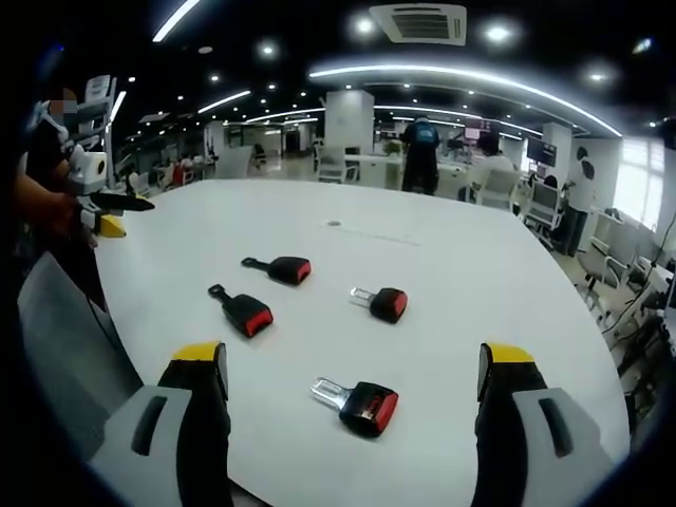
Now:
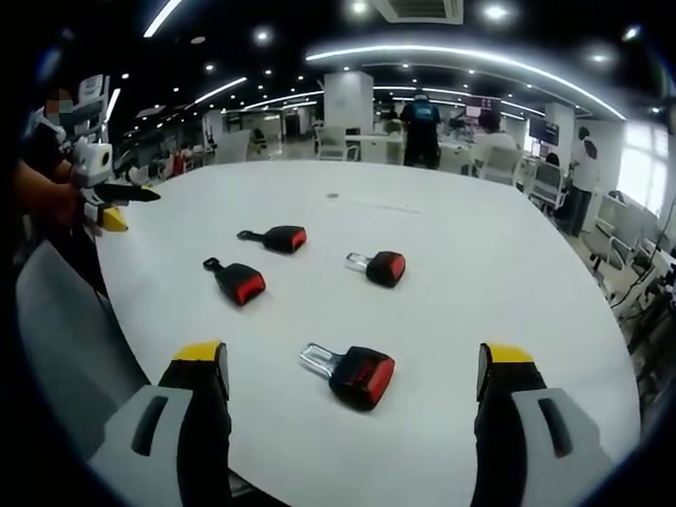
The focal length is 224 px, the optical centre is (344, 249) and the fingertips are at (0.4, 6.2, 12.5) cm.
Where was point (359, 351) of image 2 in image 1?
[366, 386]
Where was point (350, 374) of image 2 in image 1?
[358, 406]
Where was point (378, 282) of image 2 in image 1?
[381, 318]
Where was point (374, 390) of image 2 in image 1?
[380, 421]
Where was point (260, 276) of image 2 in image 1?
[268, 310]
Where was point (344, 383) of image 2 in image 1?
[353, 415]
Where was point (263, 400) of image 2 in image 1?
[276, 430]
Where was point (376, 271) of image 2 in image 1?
[379, 308]
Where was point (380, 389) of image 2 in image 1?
[386, 420]
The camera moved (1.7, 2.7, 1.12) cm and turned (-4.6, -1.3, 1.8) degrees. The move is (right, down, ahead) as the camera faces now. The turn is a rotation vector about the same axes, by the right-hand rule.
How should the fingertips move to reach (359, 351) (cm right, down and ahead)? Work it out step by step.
In image 1: (366, 386)
Lens distortion: too large to triangulate
Depth by eye ≈ 18.8 cm
Right of the camera ≈ 1.4 cm
Down from the camera ≈ 9.2 cm
Offset = (right, down, depth) − fingertips = (1.4, 9.2, 18.8) − (0.4, 6.2, 12.5) = (1.0, 3.0, 6.3) cm
If I closed now, would that point be between the fingertips? no
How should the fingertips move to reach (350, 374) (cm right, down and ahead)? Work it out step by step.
In image 1: (358, 406)
Lens distortion: too large to triangulate
Depth by eye ≈ 16.6 cm
Right of the camera ≈ 0.5 cm
Down from the camera ≈ 10.4 cm
Offset = (right, down, depth) − fingertips = (0.5, 10.4, 16.6) − (0.4, 6.2, 12.5) = (0.1, 4.2, 4.1) cm
If I closed now, would that point be between the fingertips? no
